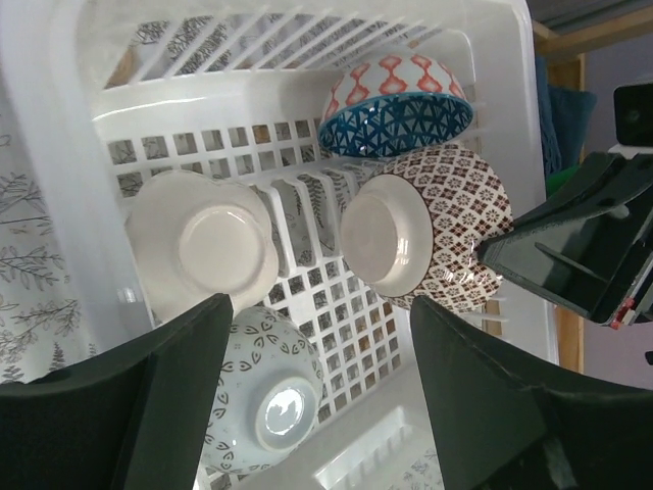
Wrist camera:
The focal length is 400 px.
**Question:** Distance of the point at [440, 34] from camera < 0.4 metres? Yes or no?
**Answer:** yes

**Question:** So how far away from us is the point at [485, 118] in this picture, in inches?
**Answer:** 12.2 inches

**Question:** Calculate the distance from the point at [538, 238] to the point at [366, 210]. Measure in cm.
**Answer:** 9.8 centimetres

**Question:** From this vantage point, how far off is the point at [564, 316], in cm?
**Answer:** 66.9 centimetres

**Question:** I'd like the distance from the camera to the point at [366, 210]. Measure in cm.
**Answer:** 23.7 centimetres

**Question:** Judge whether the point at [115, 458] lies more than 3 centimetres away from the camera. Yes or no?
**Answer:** yes

